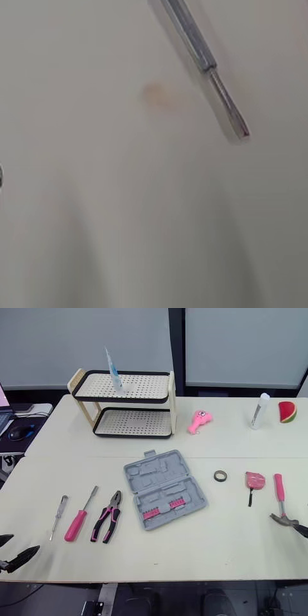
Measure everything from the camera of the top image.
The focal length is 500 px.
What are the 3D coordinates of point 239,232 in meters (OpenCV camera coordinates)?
(0.024, 0.023, 0.144)

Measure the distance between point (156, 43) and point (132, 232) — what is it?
0.207 feet

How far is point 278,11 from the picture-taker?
0.165m

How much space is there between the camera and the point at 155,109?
0.517 feet

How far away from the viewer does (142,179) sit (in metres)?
0.151

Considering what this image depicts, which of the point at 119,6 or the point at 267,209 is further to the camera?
the point at 119,6

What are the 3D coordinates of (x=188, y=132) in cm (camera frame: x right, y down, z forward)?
(1.0, -0.7, 15.5)

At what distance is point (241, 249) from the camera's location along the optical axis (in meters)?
0.143

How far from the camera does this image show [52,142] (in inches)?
6.18

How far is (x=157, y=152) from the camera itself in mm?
153

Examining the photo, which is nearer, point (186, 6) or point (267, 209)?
point (267, 209)

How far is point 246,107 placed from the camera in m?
0.156

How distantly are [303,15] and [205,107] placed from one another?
0.152 ft

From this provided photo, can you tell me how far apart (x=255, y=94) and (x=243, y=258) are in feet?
0.166

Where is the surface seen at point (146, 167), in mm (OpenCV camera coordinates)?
(-2, 4, 152)

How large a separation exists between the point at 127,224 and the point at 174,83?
0.155 ft

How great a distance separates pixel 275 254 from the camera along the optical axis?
0.142 meters

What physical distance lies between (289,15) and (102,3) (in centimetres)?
6.4

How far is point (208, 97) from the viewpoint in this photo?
0.516 ft

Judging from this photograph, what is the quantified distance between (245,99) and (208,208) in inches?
1.44

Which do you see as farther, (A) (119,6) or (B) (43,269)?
(A) (119,6)
